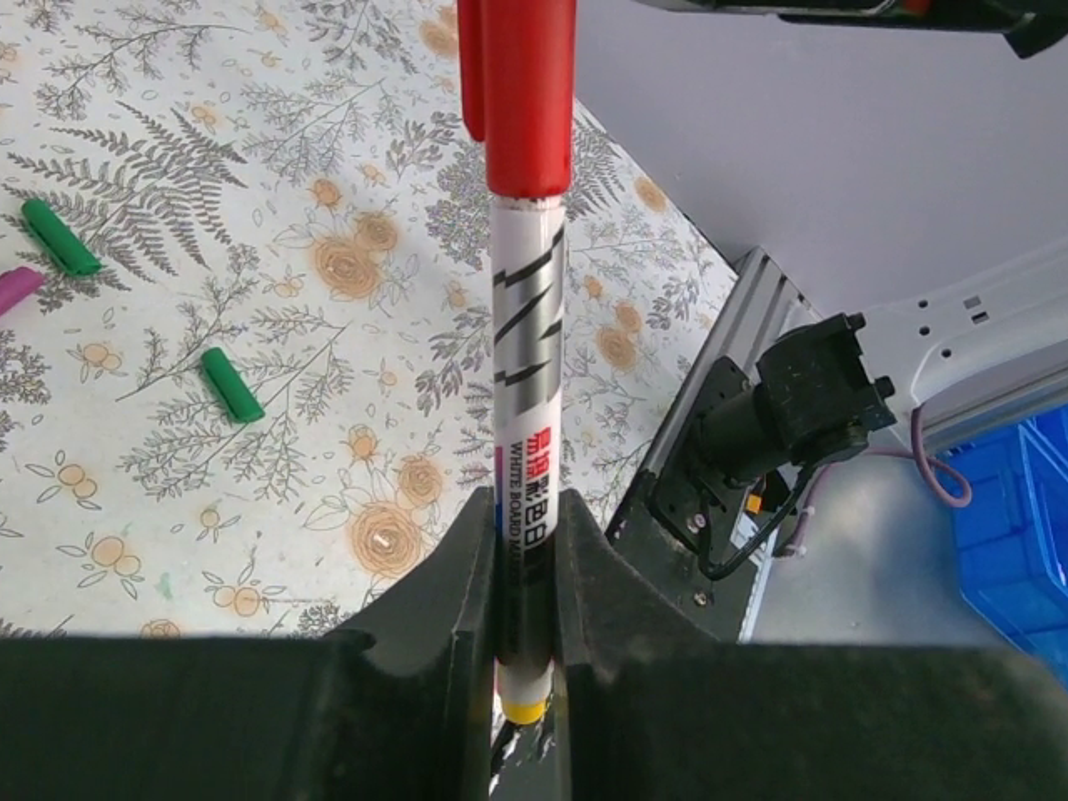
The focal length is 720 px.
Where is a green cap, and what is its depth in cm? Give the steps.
Location: (70, 254)
Endpoints: (24, 204), (88, 274)
Apparent span = sqrt((88 - 24)**2 + (274 - 204)**2) = 95 px
True span ~ 4.4 cm
Distance from the camera = focal length * true span / apparent span = 720 * 4.4 / 95 = 33.3 cm
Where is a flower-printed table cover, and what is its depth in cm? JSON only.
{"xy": [232, 134], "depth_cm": 43.4}
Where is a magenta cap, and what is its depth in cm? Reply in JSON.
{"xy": [7, 291], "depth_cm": 31.1}
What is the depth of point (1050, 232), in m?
0.667
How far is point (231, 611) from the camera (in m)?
0.319
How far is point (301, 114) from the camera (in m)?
0.475
